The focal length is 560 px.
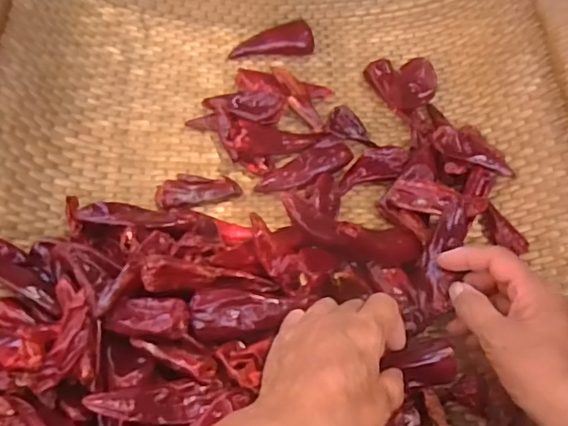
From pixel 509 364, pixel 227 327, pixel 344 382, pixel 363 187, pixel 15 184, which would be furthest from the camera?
pixel 363 187

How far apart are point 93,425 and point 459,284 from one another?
0.267 metres

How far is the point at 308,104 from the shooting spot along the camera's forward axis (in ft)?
1.812

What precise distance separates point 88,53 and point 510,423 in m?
0.504

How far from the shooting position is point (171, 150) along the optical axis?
539mm

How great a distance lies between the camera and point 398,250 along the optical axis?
44.7cm

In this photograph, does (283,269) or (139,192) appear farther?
(139,192)

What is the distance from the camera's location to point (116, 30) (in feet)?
1.918

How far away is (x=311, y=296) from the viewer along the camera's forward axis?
1.328 feet

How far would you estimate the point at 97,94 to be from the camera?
554mm

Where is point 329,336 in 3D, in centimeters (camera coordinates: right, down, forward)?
(2.7, 7.2, 32.7)

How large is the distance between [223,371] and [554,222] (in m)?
0.308

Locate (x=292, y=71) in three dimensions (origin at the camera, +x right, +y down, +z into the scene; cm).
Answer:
(1.0, -15.4, 59.8)

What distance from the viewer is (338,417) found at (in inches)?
11.53

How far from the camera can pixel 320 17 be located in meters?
0.603

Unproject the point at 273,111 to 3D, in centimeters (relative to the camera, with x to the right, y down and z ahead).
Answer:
(-1.0, -9.8, 53.2)

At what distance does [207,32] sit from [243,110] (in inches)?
5.20

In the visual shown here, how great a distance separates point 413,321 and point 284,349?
0.447 ft

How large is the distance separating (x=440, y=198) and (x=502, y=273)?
0.113 m

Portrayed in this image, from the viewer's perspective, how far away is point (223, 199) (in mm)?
510

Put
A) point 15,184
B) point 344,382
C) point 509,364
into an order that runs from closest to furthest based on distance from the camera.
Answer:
point 344,382 < point 509,364 < point 15,184

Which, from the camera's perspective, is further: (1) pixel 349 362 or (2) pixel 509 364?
(2) pixel 509 364

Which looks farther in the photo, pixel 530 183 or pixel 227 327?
pixel 530 183
